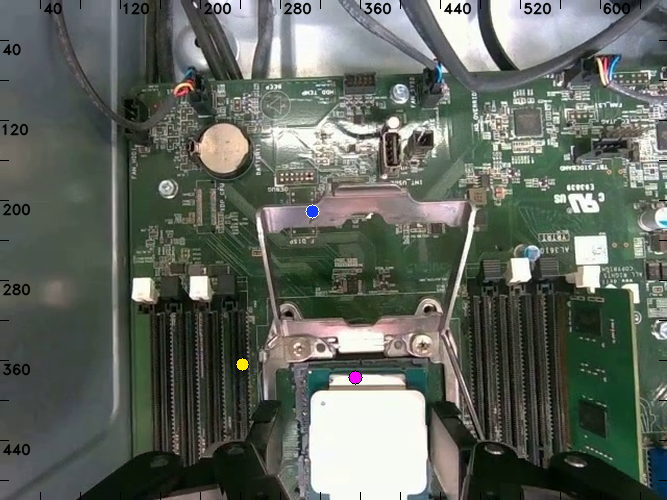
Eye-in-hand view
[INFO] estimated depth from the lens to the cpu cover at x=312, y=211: 162 millimetres
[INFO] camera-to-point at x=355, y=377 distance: 154 millimetres
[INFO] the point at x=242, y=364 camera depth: 160 millimetres
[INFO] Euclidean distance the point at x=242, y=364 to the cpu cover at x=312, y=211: 65 millimetres
